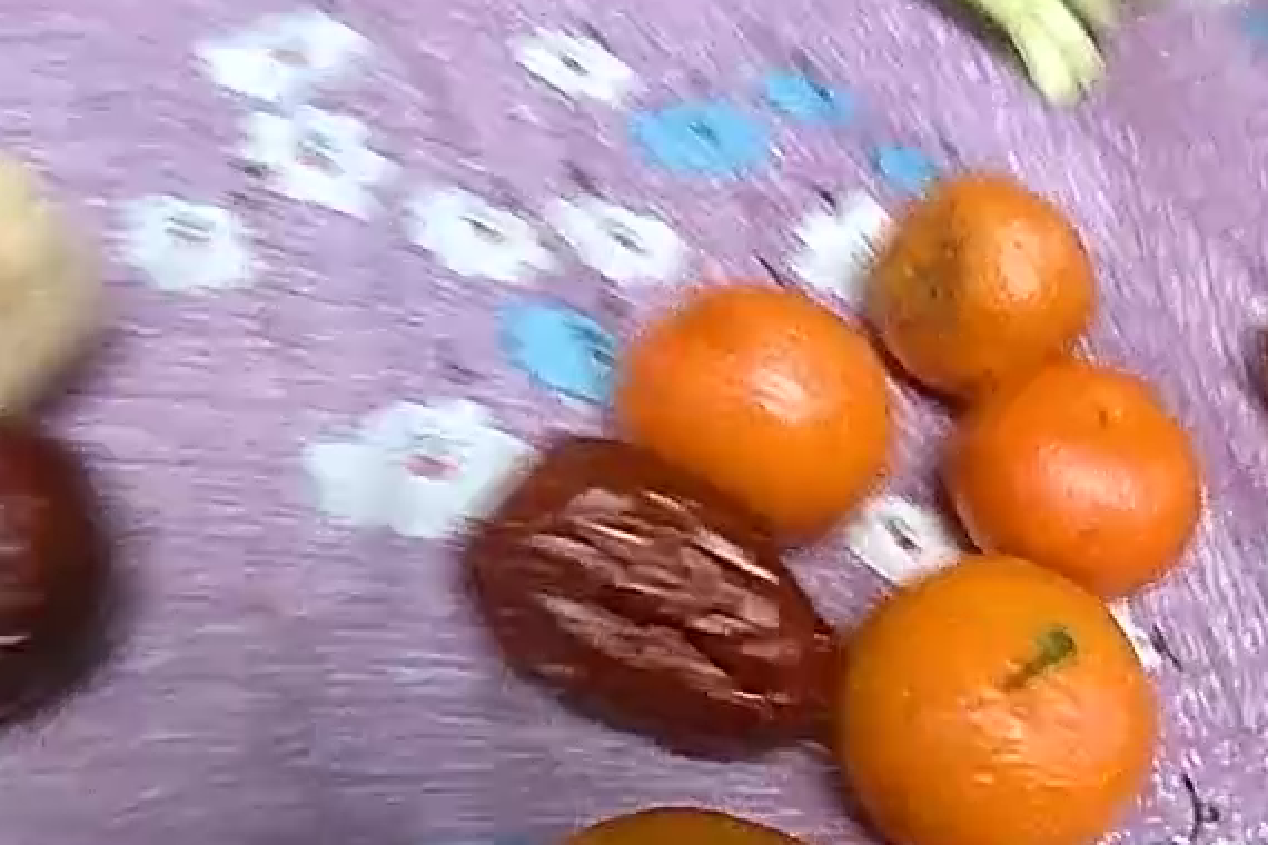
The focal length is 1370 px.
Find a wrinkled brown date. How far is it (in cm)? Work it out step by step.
Position in the image: (626, 583)
Edge pixels: (494, 511), (831, 707)
Span in pixels = √((831 − 494)² + (707 − 511)²) = 390 px
True span ≈ 4.2 cm
Depth = focal length × true span ÷ span in pixels = 1370 × 4.2 ÷ 390 = 14.8 cm
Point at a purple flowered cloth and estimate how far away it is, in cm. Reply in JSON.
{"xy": [392, 61], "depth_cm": 21.9}
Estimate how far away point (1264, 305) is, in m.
0.235
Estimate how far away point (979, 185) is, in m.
0.187
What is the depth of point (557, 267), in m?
0.197
